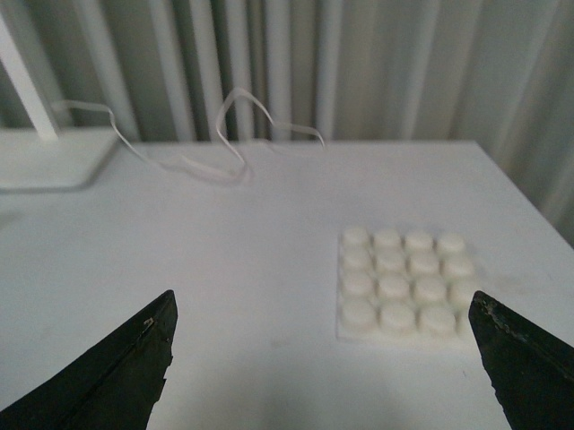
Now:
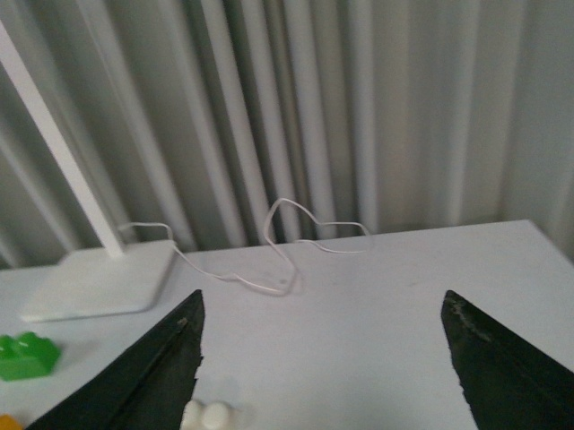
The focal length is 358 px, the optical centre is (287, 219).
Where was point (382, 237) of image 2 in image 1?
[337, 145]
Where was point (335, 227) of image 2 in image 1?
[291, 130]
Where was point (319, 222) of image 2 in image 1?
[274, 123]
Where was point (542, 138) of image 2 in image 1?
[500, 57]
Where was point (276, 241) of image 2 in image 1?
[228, 137]
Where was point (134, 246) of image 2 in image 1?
[70, 130]
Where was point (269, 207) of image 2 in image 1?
[223, 100]
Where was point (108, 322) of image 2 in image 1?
[34, 197]
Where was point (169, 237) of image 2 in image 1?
[111, 122]
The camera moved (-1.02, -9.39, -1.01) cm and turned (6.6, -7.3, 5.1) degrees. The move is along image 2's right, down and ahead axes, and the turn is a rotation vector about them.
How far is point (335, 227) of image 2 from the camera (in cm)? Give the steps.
In image 1: (291, 130)
Lens distortion: small
With the camera's turn undone = (291, 130) rotated by (-6.6, 7.3, -5.1) degrees = (330, 170)
Parallax in y = 170 - 227 = -57 px
Pixels from centre = 170 - 219 = -49 px
Depth = (focal length × move down - pixels from centre × move ahead) / parallax = (358 × (-9.39) - (-49) × (-1.01)) / (-57) = (-3361.62 - 49.49) / (-57) = -3411.11 / (-57) = 59.8 cm
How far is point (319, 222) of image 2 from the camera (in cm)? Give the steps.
In image 1: (274, 123)
Lens distortion: small
With the camera's turn undone = (274, 123) rotated by (-6.6, 7.3, -5.1) degrees = (313, 165)
Parallax in y = 165 - 222 = -57 px
Pixels from centre = 165 - 219 = -54 px
Depth = (focal length × move down - pixels from centre × move ahead) / parallax = (358 × (-9.39) - (-54) × (-1.01)) / (-57) = (-3361.62 - 54.54) / (-57) = -3416.16 / (-57) = 59.9 cm
